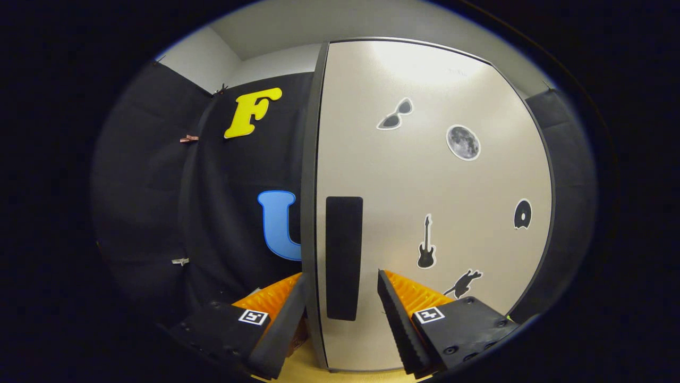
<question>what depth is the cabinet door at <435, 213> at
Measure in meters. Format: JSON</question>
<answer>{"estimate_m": 0.147}</answer>
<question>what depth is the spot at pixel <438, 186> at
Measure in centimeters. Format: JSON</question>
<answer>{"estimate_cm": 14.8}</answer>
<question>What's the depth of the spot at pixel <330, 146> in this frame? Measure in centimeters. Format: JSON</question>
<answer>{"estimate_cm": 16.6}</answer>
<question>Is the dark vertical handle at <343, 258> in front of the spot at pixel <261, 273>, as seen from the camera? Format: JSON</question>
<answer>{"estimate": true}</answer>
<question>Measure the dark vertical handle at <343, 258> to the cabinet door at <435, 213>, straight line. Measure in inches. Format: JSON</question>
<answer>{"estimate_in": 4.0}</answer>
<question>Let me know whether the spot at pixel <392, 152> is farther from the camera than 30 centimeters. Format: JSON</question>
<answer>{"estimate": false}</answer>
